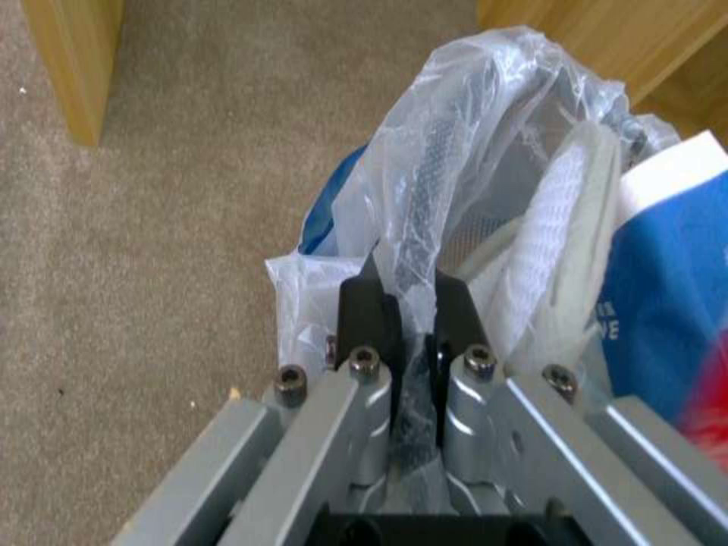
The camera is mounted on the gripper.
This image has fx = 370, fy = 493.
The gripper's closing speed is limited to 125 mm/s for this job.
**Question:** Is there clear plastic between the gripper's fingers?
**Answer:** Yes, there is.

**Question:** Can you tell me whether the spot at [527, 475] or the bag at [471, 114] is closer to the camera? Return JSON.
**Answer:** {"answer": "spot at [527, 475]"}

**Question:** What's the camera depth reading for the spot at [213, 215], in centimeters? Return JSON.
**Answer:** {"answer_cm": 45.6}

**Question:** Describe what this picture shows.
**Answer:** A metal gripper with black fingertips is at a clear plastic bag, with white items and a blue, white and red package nearby, above a brown carpet with wooden furniture at the edges.

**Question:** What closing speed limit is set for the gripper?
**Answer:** The closing speed limit is 125 mm/s.

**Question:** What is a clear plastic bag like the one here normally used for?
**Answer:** Holding or lining things

